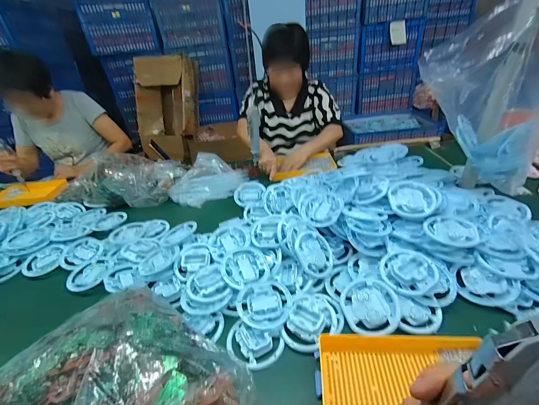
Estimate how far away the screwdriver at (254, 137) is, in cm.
97.1
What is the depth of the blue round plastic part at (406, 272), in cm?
52.6
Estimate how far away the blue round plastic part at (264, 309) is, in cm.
52.0
